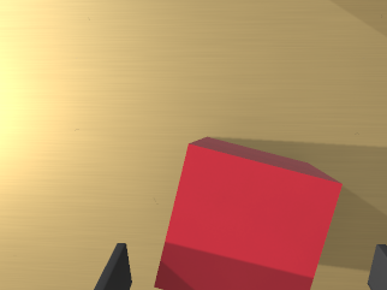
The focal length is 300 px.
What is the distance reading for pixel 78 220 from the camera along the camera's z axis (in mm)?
194

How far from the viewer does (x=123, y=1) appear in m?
0.179

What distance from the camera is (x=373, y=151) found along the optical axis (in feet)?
0.527

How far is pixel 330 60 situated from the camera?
16.2cm

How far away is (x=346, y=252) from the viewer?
16.7 centimetres

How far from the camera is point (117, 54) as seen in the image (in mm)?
182

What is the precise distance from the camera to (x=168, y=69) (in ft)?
0.582
